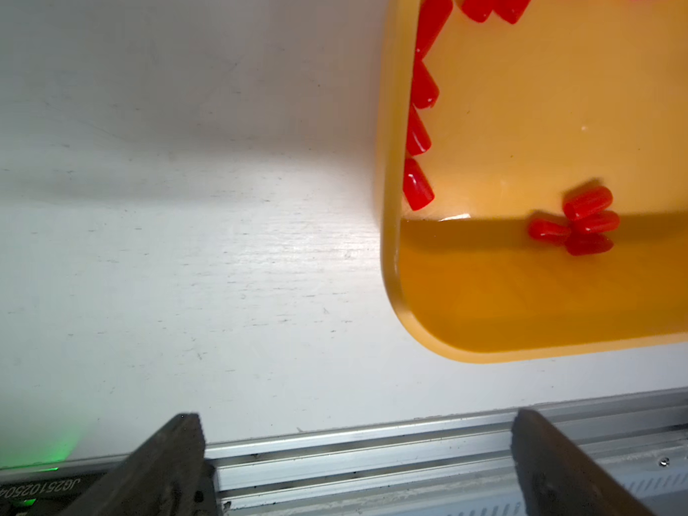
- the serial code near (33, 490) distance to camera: 8.2 in
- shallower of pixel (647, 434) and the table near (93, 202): the table near (93, 202)
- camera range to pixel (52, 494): 8.2 in
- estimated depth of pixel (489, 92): 6.0 in
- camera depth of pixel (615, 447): 11.4 in
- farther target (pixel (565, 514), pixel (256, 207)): pixel (256, 207)
